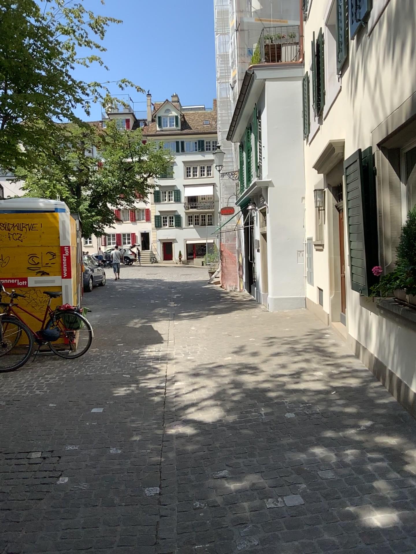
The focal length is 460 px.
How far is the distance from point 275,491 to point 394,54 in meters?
3.46

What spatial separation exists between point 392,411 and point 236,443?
1.38m

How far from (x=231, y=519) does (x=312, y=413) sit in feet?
5.33

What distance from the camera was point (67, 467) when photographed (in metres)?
3.30

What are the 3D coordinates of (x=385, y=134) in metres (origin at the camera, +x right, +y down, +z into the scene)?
(1.55, -1.24, 4.07)

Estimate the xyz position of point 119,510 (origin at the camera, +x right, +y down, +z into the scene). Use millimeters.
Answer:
(-534, 1403, 2754)

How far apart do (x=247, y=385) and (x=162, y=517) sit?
2402 millimetres

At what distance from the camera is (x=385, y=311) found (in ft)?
13.8

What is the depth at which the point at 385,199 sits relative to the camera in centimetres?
459

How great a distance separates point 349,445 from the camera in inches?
131

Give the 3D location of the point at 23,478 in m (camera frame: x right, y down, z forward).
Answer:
(-1.25, 1.38, 3.14)

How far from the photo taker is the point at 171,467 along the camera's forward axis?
3.25 meters

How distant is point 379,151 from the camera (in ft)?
14.8

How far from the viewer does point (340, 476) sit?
2.93 meters

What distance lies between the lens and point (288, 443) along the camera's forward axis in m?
3.46

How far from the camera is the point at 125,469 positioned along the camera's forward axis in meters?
3.25

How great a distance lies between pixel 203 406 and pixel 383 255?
2.34m
